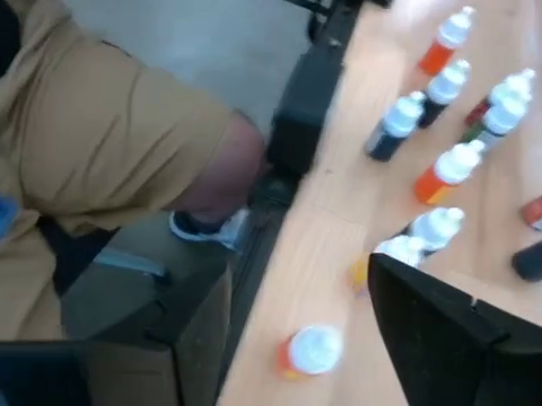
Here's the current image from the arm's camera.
Which is at less depth: the orange bottle @ (312, 350) or the spot at pixel (407, 359)?
the spot at pixel (407, 359)
depth from camera for the spot at pixel (288, 302)
approximately 178 mm
How far into the scene is the spot at pixel (500, 102), counting from the camera?
approximately 223 mm
